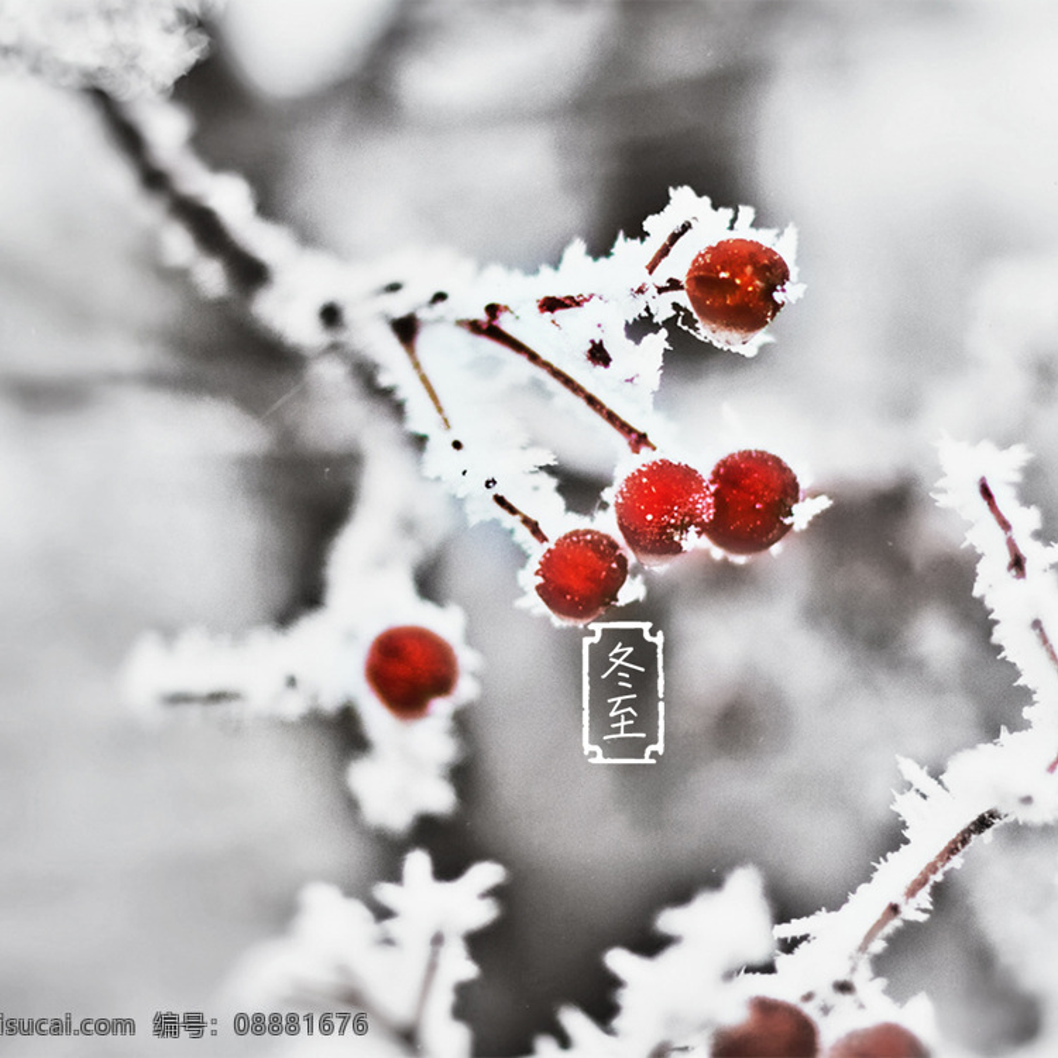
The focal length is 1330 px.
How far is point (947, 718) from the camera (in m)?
0.115
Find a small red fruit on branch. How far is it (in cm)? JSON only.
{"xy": [737, 285], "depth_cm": 11.5}
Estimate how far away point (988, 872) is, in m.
0.115
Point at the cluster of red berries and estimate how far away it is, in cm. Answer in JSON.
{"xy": [672, 526], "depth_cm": 11.3}
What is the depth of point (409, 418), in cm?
11.6
